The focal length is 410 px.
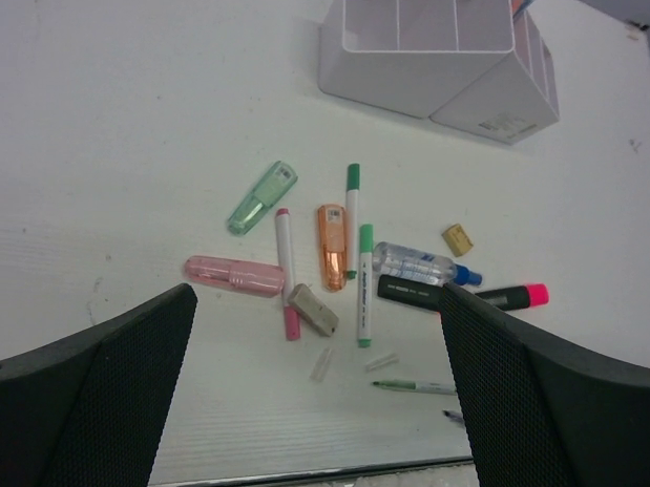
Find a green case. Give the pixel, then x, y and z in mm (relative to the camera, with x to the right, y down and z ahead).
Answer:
(261, 197), at (-58, -42, 380)

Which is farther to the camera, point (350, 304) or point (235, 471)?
point (350, 304)

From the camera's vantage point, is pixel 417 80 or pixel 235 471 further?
pixel 417 80

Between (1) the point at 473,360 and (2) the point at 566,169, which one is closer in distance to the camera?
(1) the point at 473,360

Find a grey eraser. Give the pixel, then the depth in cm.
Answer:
(314,309), 36.8 cm

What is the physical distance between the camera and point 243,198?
1.265 feet

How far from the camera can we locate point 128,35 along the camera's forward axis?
380 mm

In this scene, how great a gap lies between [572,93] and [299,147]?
481mm

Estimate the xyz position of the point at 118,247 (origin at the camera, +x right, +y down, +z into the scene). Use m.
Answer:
(-0.169, 0.003, 0.336)

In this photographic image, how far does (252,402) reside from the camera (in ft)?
1.138

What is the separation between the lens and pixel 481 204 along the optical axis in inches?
19.67

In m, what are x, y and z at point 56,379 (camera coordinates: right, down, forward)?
(-0.051, 0.026, 0.077)

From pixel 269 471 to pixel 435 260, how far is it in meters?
0.250

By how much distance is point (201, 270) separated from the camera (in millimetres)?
347

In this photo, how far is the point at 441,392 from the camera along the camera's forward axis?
414mm

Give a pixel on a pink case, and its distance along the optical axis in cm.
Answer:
(234, 274), 35.4 cm

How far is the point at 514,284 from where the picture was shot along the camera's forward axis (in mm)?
490

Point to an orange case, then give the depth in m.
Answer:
(330, 246), 0.395 m

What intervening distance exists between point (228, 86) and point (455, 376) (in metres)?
0.366

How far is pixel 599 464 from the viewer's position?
0.064 meters

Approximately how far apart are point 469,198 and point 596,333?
0.834 feet
